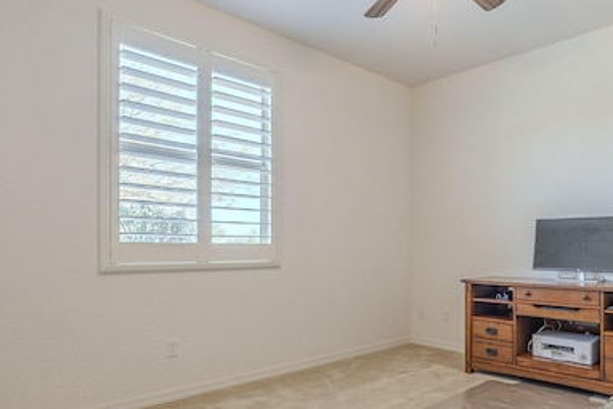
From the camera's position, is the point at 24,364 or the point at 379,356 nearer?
the point at 24,364

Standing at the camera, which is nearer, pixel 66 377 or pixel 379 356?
pixel 66 377

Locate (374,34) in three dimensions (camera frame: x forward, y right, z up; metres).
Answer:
(3.90, 0.59, 1.39)

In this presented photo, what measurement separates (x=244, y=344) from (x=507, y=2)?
127 inches

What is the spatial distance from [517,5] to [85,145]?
3076 millimetres

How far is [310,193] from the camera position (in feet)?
13.7

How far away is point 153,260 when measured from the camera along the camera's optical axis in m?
3.28

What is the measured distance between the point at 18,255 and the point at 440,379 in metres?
2.95

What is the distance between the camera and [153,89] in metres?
3.38

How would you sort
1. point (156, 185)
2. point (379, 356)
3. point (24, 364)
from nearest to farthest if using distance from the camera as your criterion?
point (24, 364) → point (156, 185) → point (379, 356)

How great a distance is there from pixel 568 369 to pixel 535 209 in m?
1.46

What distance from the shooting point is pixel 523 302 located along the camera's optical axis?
132 inches

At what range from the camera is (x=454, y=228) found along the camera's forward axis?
4541 mm

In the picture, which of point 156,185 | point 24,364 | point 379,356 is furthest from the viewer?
point 379,356

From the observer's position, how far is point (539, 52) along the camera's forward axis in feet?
12.9

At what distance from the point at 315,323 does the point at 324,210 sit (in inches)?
40.7

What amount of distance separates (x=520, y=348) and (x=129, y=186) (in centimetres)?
312

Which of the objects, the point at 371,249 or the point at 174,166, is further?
the point at 371,249

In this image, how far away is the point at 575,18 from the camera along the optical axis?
3.40 metres

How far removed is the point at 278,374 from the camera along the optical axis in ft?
12.3

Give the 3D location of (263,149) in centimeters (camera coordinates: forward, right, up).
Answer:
(389, -32, 43)

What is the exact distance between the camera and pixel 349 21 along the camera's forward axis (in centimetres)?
372

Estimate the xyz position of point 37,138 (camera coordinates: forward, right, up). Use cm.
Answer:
(297, -152, 36)
